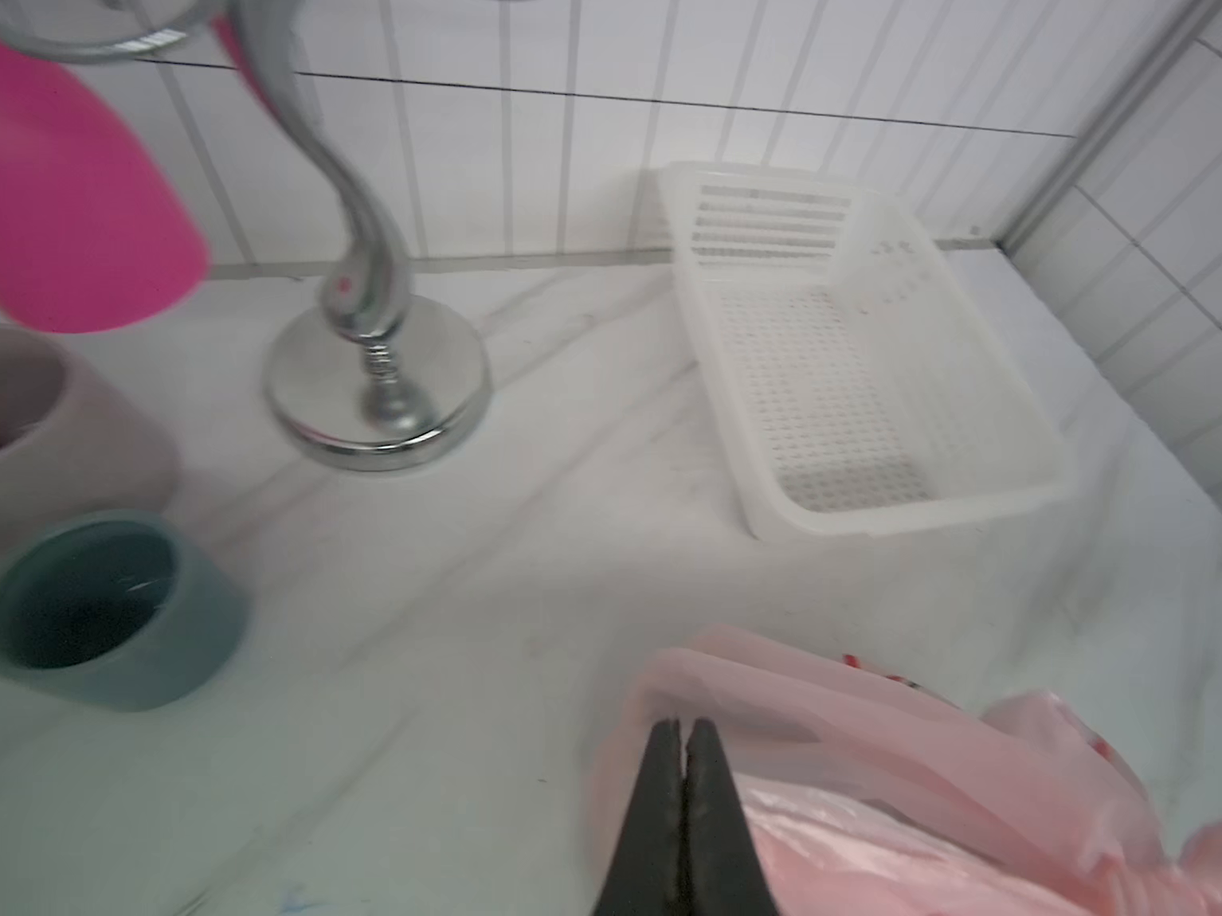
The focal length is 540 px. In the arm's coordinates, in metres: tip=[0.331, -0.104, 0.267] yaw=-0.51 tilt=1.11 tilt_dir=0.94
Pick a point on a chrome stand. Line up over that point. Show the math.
Chrome stand: at (376, 380)
Spot straight below the gripper: (567, 821)
Gap right in the picture: about -0.161 m
Gap up in the picture: about 0.239 m
Picture right, in the arm's axes = (cos(yaw), sin(yaw)) = (cos(-0.51), sin(-0.51)) = (0.873, -0.488)
Picture up, in the arm's axes = (-sin(yaw), cos(yaw)) = (0.488, 0.873)
Move = gap right * picture right + gap up * picture up = -0.161 * (0.873, -0.488) + 0.239 * (0.488, 0.873) = (-0.024, 0.287) m
Goal = tip + move = (0.331, -0.104) + (-0.024, 0.287) = (0.307, 0.183) m
Length of the move = sqrt((-0.024)^2 + 0.287^2) = 0.288 m
Already lined up (within 0.02 m)? 0.288 >= 0.02, so no
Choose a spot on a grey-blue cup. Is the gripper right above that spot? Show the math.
Grey-blue cup: at (105, 619)
Spot straight below the gripper: (567, 821)
Gap right in the picture: about -0.241 m
Gap up in the picture: about 0.077 m
Picture right, in the arm's axes = (cos(yaw), sin(yaw)) = (cos(-0.51), sin(-0.51)) = (0.873, -0.488)
Picture up, in the arm's axes = (-sin(yaw), cos(yaw)) = (0.488, 0.873)
Move = gap right * picture right + gap up * picture up = -0.241 * (0.873, -0.488) + 0.077 * (0.488, 0.873) = (-0.173, 0.185) m
Goal = tip + move = (0.331, -0.104) + (-0.173, 0.185) = (0.158, 0.081) m
Length of the move = sqrt((-0.173)^2 + 0.185^2) = 0.253 m
Lined up (within 0.02 m)? 0.253 >= 0.02, so no
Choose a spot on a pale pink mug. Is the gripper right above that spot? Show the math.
Pale pink mug: at (52, 423)
Spot straight below the gripper: (567, 821)
Gap right in the picture: about -0.272 m
Gap up in the picture: about 0.147 m
Picture right, in the arm's axes = (cos(yaw), sin(yaw)) = (cos(-0.51), sin(-0.51)) = (0.873, -0.488)
Picture up, in the arm's axes = (-sin(yaw), cos(yaw)) = (0.488, 0.873)
Move = gap right * picture right + gap up * picture up = -0.272 * (0.873, -0.488) + 0.147 * (0.488, 0.873) = (-0.166, 0.261) m
Goal = tip + move = (0.331, -0.104) + (-0.166, 0.261) = (0.165, 0.157) m
Length of the move = sqrt((-0.166)^2 + 0.261^2) = 0.309 m
Lined up (within 0.02 m)? 0.309 >= 0.02, so no
